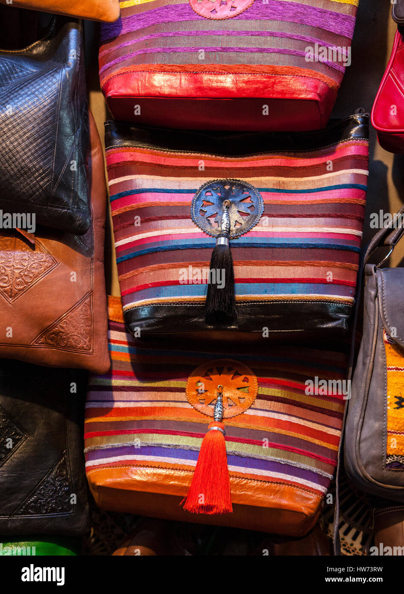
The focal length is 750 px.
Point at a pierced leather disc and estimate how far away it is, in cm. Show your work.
Location: (237, 208)
Edges: (191, 208), (263, 204)
Apparent span = √((263 - 191)² + (208 - 204)²) = 72 px
True span ≈ 8.4 cm
Distance from the camera = focal length × true span / apparent span = 750 × 8.4 / 72 = 87.5 cm
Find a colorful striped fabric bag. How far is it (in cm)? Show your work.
Location: (260, 238)
Edges: (114, 225), (362, 225)
Apparent span = 362 - 114 = 248 px
True span ≈ 28.6 cm
Distance from the camera = focal length × true span / apparent span = 750 × 28.6 / 248 = 86.5 cm
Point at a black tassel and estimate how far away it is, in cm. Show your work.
Location: (226, 293)
Edges: (220, 324), (223, 234)
Apparent span = √((223 - 220)² + (324 - 234)²) = 90 px
True span ≈ 10.1 cm
Distance from the camera = focal length × true span / apparent span = 750 × 10.1 / 90 = 84.2 cm
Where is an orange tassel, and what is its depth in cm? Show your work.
Location: (210, 476)
Edges: (207, 513), (216, 420)
Apparent span = √((216 - 207)² + (513 - 420)²) = 93 px
True span ≈ 10.3 cm
Distance from the camera = focal length × true span / apparent span = 750 × 10.3 / 93 = 83.1 cm
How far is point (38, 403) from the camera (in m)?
0.908
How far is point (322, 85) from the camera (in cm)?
83.0
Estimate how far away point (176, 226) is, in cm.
87.1
